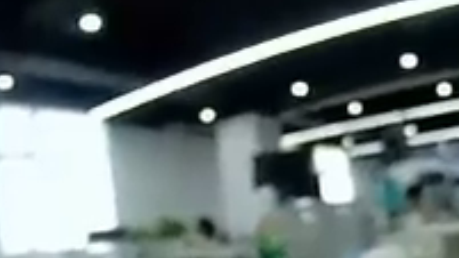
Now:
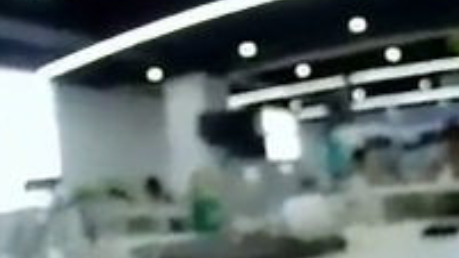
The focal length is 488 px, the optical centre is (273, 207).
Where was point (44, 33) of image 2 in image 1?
[96, 74]
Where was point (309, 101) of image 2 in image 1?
[361, 138]
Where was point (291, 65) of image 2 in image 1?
[343, 102]
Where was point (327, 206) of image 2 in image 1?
[405, 256]
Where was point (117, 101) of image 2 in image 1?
[171, 140]
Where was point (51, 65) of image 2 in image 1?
[104, 105]
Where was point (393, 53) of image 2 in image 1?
[444, 88]
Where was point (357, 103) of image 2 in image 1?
[409, 139]
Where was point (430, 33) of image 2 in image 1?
out of view
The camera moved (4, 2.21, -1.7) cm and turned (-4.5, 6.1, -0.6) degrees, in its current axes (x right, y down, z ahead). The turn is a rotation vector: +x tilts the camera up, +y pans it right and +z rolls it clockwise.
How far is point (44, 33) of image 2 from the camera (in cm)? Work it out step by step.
In image 1: (96, 74)
Lens distortion: too large to triangulate
Depth by eye ~ 412.2 cm
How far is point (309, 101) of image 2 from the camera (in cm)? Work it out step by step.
In image 1: (361, 138)
Lens distortion: small
With the camera's turn undone = (361, 138) rotated by (4.5, -6.1, 0.6) degrees = (310, 100)
Parallax in x = 310 - 309 = 1 px, too small to triangulate
Depth by eye ~ 527.9 cm
